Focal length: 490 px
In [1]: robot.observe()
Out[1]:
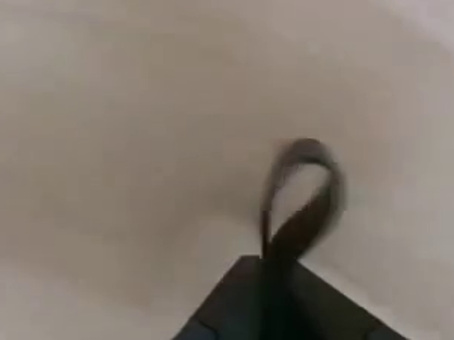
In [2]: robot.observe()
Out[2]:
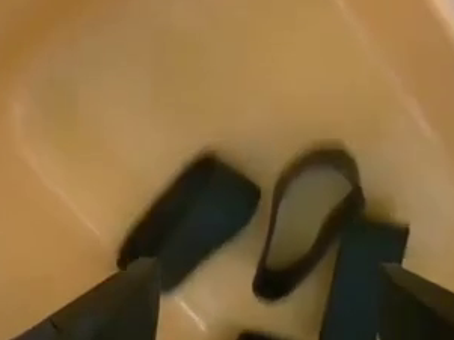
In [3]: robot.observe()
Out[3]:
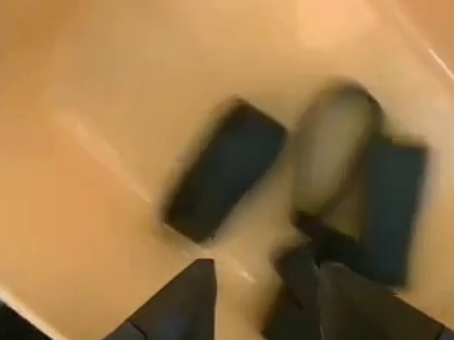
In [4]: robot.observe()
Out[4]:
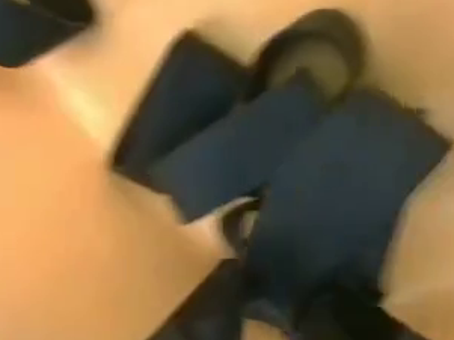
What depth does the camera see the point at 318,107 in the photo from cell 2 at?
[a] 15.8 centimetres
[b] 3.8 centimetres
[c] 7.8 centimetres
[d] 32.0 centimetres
a
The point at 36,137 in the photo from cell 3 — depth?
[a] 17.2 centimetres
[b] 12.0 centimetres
a
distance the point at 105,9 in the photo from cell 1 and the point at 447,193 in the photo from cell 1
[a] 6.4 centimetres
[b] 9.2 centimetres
b
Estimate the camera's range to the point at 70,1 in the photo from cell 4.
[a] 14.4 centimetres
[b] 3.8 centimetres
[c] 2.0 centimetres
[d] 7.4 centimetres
a
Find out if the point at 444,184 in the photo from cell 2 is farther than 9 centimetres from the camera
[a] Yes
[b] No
a
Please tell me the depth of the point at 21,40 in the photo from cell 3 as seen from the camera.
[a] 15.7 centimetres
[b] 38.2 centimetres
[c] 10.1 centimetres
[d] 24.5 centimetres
a
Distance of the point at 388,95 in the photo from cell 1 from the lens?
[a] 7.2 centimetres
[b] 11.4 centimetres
b
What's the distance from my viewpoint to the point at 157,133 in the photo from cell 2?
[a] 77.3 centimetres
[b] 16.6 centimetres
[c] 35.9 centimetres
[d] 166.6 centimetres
b
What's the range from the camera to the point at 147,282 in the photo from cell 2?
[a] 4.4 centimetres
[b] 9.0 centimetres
b
